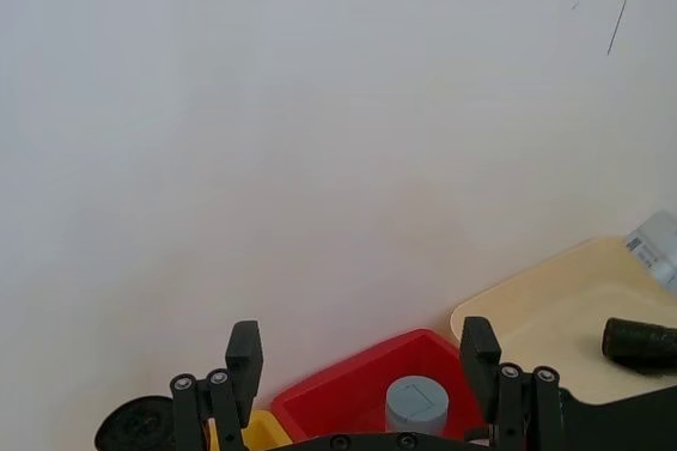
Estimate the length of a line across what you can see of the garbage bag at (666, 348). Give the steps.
Real size ≈ 4.8 cm
Edge pixels: (663, 372), (670, 327)
Size in pixels = √((670 - 663)² + (372 - 327)²) = 46 px
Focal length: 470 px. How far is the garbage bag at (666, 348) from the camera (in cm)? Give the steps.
Depth = focal length · real size / size in pixels = 470 · 4.8 / 46 = 49.0 cm
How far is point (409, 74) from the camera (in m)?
0.352
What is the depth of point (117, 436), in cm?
25.0
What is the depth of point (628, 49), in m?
0.481
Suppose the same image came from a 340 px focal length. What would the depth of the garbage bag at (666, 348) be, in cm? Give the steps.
Depth = focal length · real size / size in pixels = 340 · 4.8 / 46 = 35.5 cm
